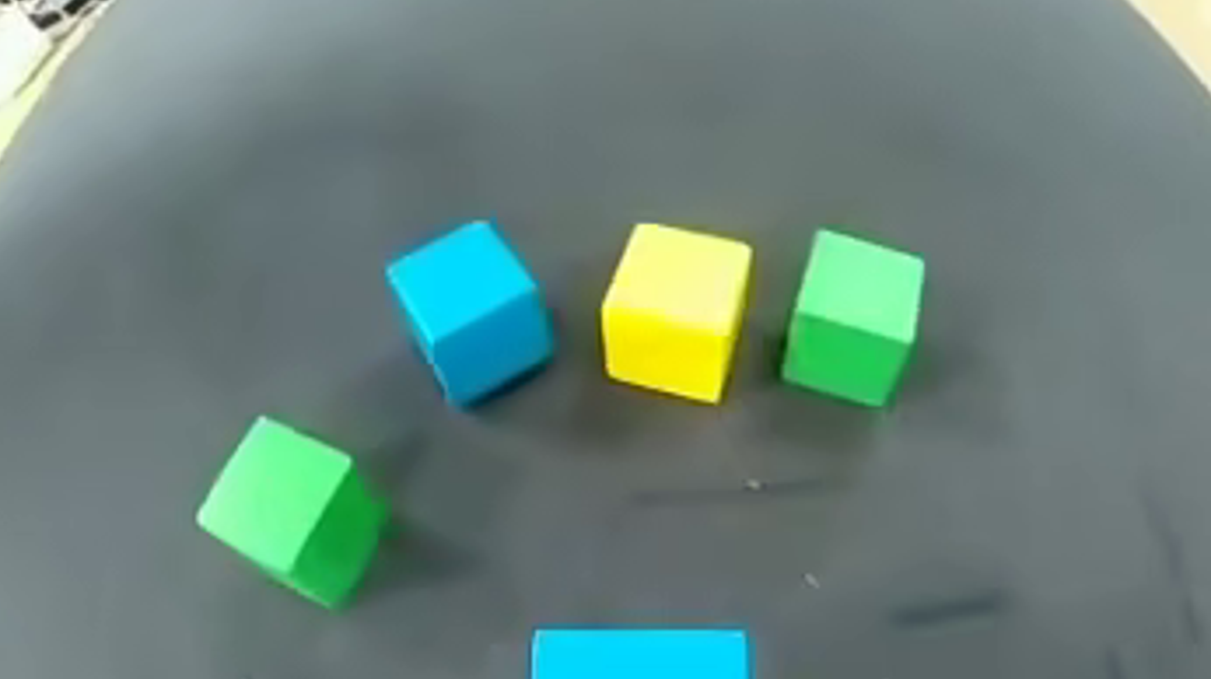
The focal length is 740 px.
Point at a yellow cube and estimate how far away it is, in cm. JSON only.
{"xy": [680, 285], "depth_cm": 17.4}
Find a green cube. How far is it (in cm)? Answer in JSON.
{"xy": [288, 502], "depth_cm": 14.5}
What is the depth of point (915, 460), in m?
0.188
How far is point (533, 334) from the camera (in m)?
0.184
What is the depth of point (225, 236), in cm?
22.0
